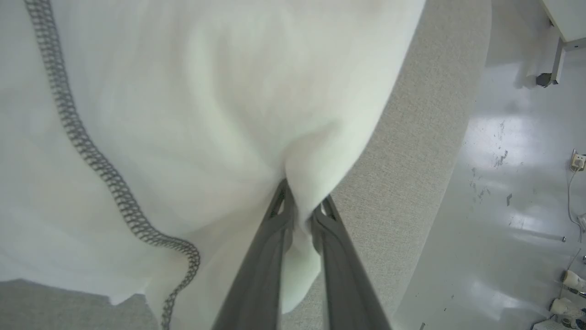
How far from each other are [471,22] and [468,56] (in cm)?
3.8

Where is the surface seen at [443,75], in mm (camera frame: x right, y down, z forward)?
(151, -90, 224)

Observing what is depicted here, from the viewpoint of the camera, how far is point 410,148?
22.4cm

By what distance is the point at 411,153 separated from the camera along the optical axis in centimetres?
22.6

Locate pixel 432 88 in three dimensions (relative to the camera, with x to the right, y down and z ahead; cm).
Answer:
(13.8, -7.6, 22.0)

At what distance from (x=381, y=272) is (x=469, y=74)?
0.238 metres

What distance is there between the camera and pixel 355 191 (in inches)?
8.02

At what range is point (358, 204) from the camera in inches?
8.18

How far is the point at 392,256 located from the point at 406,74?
186 mm

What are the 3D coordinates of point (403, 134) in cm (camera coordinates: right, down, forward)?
(10.5, -2.9, 21.5)

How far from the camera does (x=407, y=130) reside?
21.7cm

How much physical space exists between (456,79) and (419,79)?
0.058m

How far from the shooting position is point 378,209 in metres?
0.220

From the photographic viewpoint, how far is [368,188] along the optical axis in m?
0.209

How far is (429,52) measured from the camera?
0.696 ft

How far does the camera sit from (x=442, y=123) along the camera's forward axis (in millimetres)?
239

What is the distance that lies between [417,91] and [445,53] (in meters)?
0.055
